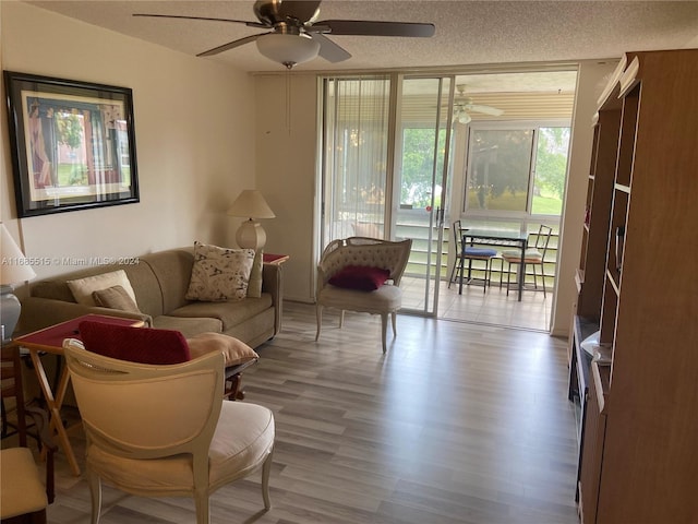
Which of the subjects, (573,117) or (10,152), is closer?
(10,152)

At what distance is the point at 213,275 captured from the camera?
4.11 m

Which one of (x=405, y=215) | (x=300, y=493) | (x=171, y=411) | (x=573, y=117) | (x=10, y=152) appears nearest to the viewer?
(x=171, y=411)

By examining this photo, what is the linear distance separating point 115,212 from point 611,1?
3.42 m

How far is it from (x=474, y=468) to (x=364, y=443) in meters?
0.62

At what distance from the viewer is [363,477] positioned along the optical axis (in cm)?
263

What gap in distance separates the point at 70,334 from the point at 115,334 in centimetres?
97

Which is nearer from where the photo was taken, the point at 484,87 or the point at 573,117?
the point at 573,117

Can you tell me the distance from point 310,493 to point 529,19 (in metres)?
2.91

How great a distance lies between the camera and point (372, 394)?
3.57 meters

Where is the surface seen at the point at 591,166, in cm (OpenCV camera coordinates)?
(189, -74, 405)

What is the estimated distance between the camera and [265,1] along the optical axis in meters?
2.06

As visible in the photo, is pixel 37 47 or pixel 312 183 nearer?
pixel 37 47

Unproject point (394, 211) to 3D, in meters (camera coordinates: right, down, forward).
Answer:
(0.46, -0.52, 5.28)

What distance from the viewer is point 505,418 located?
10.7 ft

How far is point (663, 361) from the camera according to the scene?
1842 mm

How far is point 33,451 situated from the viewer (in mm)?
2740

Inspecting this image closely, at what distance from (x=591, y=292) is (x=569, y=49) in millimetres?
1843

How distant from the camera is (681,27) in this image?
124 inches

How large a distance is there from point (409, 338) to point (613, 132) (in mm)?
2347

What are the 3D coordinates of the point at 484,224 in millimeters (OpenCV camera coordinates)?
(1865, -517, 7137)

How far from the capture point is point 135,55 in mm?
3863

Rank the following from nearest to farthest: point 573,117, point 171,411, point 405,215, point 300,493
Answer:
1. point 171,411
2. point 300,493
3. point 573,117
4. point 405,215
